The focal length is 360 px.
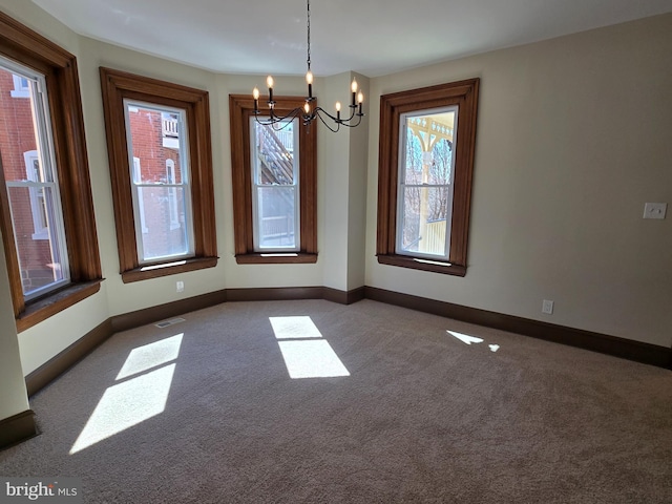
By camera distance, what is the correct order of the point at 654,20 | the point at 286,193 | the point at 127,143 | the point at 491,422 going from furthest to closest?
the point at 286,193 > the point at 127,143 > the point at 654,20 > the point at 491,422

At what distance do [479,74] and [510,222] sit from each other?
4.76 ft

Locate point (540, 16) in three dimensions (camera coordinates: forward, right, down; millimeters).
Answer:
(2617, 1505, -1737)

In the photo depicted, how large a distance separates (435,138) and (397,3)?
1630 mm

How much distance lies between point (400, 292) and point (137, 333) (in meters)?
2.85

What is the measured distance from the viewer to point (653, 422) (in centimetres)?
217

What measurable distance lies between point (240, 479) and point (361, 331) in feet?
6.46

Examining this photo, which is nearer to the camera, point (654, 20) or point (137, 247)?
point (654, 20)

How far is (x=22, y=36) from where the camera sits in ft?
7.74

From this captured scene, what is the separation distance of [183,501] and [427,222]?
10.9ft

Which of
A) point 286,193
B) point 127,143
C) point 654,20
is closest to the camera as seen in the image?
point 654,20

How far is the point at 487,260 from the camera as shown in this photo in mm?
3590

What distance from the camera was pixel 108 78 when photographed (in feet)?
10.4

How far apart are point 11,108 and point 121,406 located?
220 centimetres

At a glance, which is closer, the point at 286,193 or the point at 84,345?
the point at 84,345

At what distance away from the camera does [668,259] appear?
8.96 feet

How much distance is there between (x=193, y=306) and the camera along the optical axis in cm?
409

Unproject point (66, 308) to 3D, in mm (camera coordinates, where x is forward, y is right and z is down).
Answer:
(2773, -2103, 439)

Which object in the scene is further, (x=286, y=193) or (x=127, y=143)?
(x=286, y=193)

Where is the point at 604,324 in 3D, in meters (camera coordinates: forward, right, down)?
(3.05, 2.31, 0.63)

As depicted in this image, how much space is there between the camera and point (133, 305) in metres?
3.60

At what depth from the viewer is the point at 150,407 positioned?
7.50 feet

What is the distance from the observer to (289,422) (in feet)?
7.07
